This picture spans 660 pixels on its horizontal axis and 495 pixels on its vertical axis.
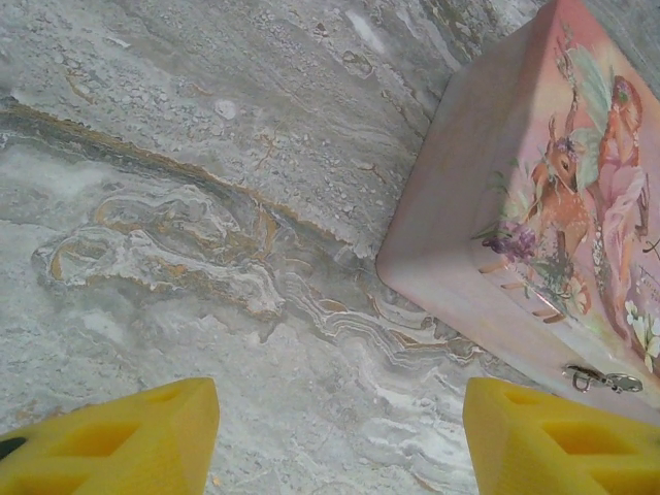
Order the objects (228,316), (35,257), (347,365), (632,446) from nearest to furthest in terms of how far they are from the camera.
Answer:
(632,446) < (35,257) < (228,316) < (347,365)

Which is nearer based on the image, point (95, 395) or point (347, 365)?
point (95, 395)

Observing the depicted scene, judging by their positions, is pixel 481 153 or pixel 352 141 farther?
pixel 352 141

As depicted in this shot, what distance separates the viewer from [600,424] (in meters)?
0.068

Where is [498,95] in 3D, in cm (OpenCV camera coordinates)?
(9.1, -8.1, 21.4)

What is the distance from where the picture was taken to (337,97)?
0.238m

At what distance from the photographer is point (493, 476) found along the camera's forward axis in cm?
7.7

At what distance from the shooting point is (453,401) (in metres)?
0.249

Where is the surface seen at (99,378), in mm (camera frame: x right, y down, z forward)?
(-91, 52, 159)

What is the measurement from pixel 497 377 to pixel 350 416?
119 mm

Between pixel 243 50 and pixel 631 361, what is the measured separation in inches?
9.85

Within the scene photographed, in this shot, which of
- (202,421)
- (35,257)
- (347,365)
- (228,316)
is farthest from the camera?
(347,365)

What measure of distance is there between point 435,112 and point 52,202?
230 millimetres

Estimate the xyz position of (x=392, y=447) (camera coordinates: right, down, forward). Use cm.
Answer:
(3.6, 11.0, 22.2)

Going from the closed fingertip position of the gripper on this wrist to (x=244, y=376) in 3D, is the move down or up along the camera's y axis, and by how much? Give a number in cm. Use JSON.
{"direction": "down", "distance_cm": 2.5}

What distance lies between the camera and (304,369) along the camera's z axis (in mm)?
203

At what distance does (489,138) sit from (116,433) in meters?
0.194

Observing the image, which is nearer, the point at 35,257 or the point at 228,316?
the point at 35,257

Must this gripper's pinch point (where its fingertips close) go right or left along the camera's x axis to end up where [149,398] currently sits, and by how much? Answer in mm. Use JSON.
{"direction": "left", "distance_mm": 37}

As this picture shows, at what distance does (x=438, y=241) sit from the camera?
7.45 inches

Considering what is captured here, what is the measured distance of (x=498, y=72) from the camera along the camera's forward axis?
227 mm

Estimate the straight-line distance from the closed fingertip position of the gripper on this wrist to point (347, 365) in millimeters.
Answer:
126

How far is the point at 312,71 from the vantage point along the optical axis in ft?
0.759

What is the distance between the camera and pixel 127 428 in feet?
0.234

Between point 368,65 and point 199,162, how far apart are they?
0.129 meters

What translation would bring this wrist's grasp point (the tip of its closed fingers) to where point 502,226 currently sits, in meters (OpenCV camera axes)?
(0.068, -0.043, 0.068)

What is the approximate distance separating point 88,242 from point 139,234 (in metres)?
0.020
